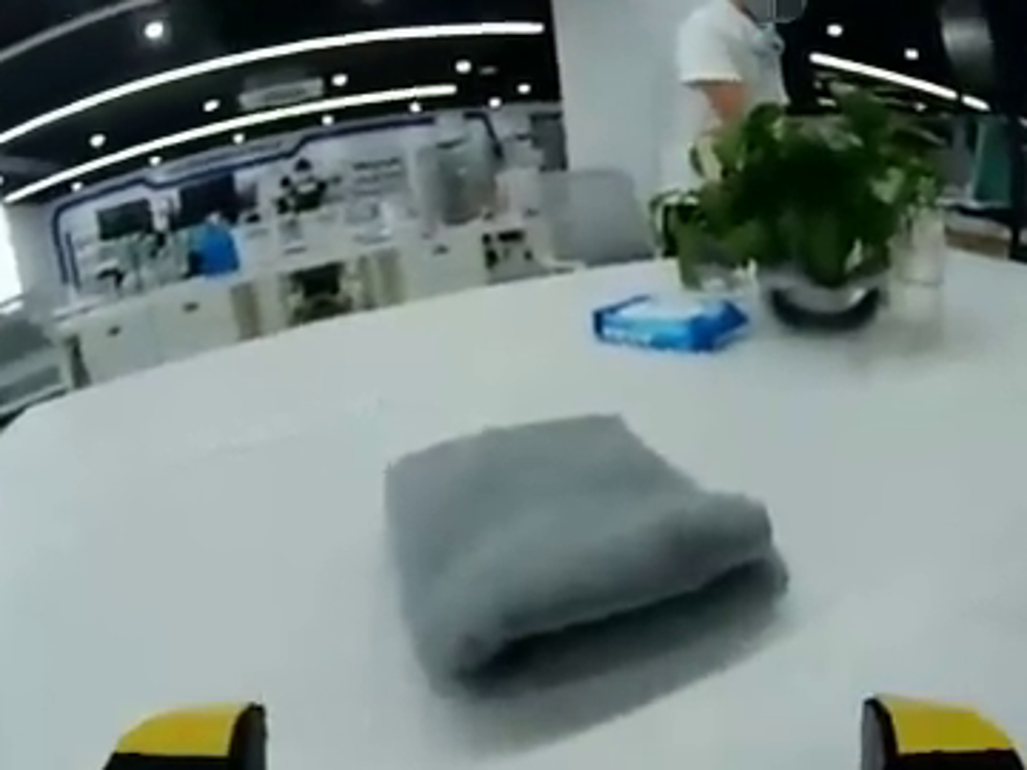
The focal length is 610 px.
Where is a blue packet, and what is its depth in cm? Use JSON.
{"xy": [668, 317], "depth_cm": 67.7}
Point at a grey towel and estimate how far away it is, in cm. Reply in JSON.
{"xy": [580, 540], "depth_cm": 25.9}
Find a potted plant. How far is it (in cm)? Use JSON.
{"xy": [814, 201], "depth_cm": 60.3}
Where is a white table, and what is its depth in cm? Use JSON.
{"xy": [158, 529], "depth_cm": 40.4}
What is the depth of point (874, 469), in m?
0.383
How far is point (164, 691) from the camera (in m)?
0.247
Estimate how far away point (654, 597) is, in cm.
24.3
